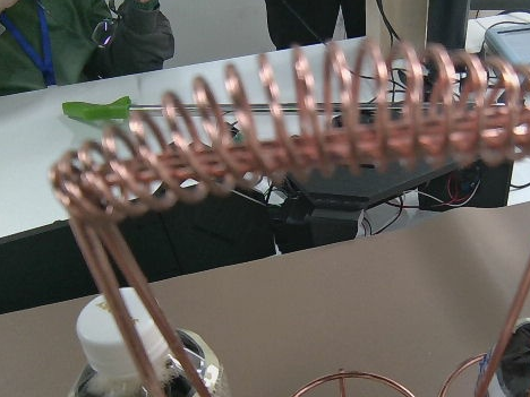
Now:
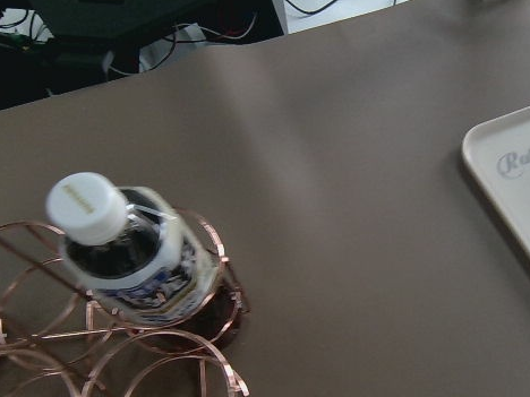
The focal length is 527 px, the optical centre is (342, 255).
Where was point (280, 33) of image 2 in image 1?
[504, 203]
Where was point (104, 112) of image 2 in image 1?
[357, 266]
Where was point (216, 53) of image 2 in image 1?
[462, 215]
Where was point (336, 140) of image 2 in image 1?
out of view
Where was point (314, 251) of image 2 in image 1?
out of view
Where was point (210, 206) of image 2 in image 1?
hidden
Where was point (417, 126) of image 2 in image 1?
out of view
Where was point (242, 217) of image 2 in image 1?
hidden
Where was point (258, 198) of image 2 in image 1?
out of view
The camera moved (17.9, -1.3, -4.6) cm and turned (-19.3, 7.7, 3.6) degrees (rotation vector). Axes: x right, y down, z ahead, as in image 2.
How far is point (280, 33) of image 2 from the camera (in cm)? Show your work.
In image 1: (504, 203)
Lens distortion: small
With the camera's turn undone = (504, 203) rotated by (19.3, -7.7, -3.6) degrees = (431, 6)
Parallax in x = 431 − 280 = 151 px
Pixels from centre = 431 − 342 = 89 px
Depth = (focal length × move right − pixels from centre × move ahead) ÷ parallax = (527 × 17.9 − 89 × (-4.6)) ÷ 151 = (9433.3 − (-409.4)) ÷ 151 = 9842.7 ÷ 151 = 65.2 cm
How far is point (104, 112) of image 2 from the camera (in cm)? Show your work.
In image 1: (357, 266)
Lens distortion: small
With the camera's turn undone = (357, 266) rotated by (19.3, -7.7, -3.6) degrees = (279, 83)
Parallax in x = 279 − 104 = 175 px
Pixels from centre = 279 − 342 = -63 px
Depth = (focal length × move right − pixels from centre × move ahead) ÷ parallax = (527 × 17.9 − (-63) × (-4.6)) ÷ 175 = (9433.3 − 289.8) ÷ 175 = 9143.5 ÷ 175 = 52.2 cm
